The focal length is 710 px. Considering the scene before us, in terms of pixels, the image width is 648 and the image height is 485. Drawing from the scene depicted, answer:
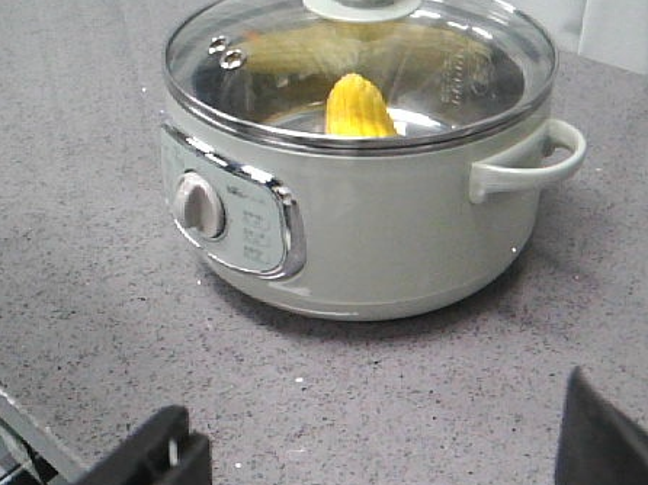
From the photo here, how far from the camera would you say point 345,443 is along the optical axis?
0.379m

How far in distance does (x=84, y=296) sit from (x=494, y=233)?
0.873 feet

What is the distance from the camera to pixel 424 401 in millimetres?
400

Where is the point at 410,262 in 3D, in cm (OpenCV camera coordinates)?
(4.8, 1.1, 39.5)

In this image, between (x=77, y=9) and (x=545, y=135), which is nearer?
(x=545, y=135)

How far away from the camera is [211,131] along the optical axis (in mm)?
388

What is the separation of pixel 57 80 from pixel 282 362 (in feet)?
1.466

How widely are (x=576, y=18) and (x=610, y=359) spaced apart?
1.475 ft

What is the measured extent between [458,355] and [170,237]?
22.7cm

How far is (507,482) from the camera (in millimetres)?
357

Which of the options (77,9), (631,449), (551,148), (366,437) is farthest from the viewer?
(77,9)

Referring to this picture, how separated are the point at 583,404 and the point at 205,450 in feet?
0.193

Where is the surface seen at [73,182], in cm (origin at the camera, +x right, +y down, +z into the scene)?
(-19.8, -4.8, 58.4)

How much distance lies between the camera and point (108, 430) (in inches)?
15.44

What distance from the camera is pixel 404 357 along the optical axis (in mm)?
426

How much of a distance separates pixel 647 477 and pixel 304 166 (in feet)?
0.956

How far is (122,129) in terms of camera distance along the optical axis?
64.8 centimetres

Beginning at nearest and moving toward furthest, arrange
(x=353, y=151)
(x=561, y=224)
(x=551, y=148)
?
(x=353, y=151) < (x=551, y=148) < (x=561, y=224)

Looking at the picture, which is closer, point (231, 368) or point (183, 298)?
point (231, 368)

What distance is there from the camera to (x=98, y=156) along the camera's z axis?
2.013ft

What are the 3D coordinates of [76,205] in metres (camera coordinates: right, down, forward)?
(-0.188, -0.028, 0.559)

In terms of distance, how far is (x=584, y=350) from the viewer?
0.427 meters
